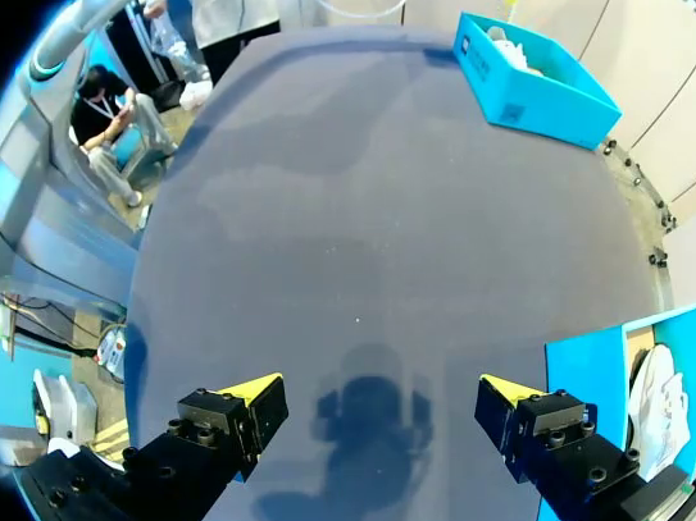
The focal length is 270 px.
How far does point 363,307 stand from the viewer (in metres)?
0.32

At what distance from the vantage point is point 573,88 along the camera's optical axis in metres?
0.28

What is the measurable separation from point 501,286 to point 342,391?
9.40 inches

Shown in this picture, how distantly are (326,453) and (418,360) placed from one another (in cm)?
15.8

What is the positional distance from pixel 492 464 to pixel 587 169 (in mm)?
577

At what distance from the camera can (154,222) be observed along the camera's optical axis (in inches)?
15.94

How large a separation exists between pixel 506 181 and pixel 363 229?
25.0cm

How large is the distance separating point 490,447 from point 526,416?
26.9cm

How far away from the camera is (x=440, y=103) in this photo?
44.9cm

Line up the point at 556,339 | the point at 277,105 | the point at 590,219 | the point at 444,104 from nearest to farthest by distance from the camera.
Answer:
the point at 556,339 < the point at 590,219 < the point at 444,104 < the point at 277,105

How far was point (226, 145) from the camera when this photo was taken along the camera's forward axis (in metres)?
0.45

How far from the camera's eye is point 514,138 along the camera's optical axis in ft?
1.33

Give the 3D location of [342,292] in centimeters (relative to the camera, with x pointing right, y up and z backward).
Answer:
(-0.6, -3.9, -32.5)

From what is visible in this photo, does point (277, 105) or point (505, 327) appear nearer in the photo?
point (505, 327)

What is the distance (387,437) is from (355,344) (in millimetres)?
116

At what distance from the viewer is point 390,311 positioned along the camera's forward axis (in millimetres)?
311

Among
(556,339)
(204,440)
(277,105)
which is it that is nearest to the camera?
(204,440)

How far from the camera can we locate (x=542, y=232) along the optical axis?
33.0 cm

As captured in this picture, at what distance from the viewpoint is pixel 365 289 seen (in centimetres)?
32.3

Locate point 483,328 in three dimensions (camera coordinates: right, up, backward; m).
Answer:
(0.164, -0.082, -0.291)

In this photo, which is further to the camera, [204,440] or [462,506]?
[462,506]

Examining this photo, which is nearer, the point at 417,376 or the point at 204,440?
the point at 204,440

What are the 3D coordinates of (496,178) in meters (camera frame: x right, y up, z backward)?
(0.232, 0.137, -0.371)
